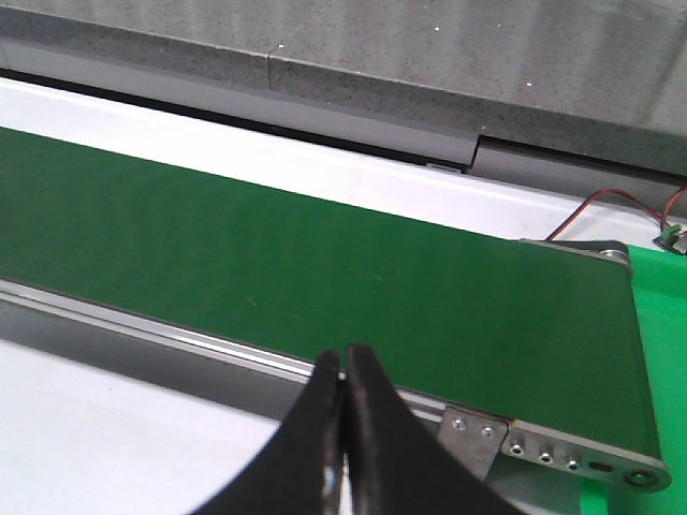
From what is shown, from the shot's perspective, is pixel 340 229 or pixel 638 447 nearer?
pixel 638 447

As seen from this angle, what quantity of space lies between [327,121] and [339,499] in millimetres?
548

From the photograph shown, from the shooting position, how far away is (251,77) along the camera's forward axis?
0.561 m

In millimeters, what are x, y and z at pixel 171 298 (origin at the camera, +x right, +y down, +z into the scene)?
(-104, 33, 327)

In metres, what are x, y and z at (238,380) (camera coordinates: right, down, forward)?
(-0.064, 0.086, 0.336)

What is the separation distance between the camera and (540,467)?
328 mm

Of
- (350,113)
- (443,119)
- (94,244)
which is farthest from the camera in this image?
(350,113)

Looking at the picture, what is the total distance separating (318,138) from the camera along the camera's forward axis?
1.979 feet

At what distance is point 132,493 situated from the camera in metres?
0.307

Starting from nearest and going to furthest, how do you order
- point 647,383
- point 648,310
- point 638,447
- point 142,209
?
point 638,447
point 647,383
point 142,209
point 648,310

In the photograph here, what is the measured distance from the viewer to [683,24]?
0.717m

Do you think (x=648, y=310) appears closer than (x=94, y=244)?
No

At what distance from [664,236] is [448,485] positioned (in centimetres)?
52.1

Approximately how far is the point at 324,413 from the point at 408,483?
0.071 ft

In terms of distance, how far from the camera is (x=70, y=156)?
1.417ft

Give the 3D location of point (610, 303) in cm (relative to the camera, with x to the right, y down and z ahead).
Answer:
(17.6, 3.8, 34.7)

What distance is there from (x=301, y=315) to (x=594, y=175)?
37.0cm

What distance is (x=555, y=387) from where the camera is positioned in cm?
29.6

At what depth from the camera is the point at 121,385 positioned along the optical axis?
1.174ft

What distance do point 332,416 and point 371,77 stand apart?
1.577 feet

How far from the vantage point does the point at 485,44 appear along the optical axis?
0.607 metres

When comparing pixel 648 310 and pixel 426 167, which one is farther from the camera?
pixel 426 167

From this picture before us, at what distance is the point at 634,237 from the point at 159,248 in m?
0.431
